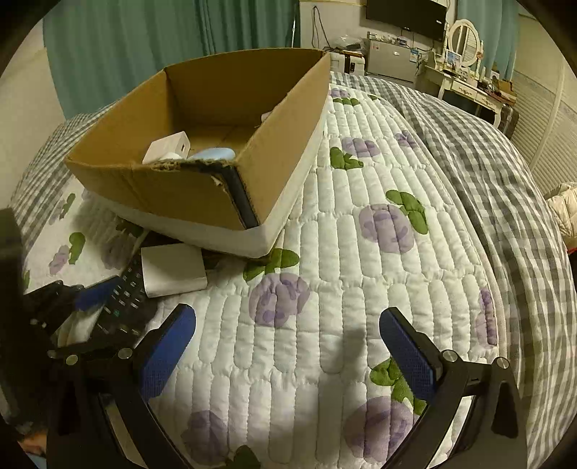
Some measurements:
- the camera and the spot at 320,273 more than 9.6 cm apart?
- Yes
- Ranking the spot at 141,82 and the spot at 319,126 by distance from the camera, which comes out farther?
- The spot at 141,82
- Which is nearer to us in this shot, the spot at 243,113 or the spot at 252,54?
- The spot at 252,54
- I want the depth gap: how far behind the spot at 247,181 is the spot at 149,318 (cm)? A rough figure will do.
- Approx. 6 cm
- Give me the direct distance from the spot at 319,126 to the spot at 252,54. Use cm. A rough figure will do.
- Approx. 12 cm
- Kindly provide the distance between the spot at 320,273 and the spot at 243,113. Use cm. A rough figure will do.
- Approx. 22 cm
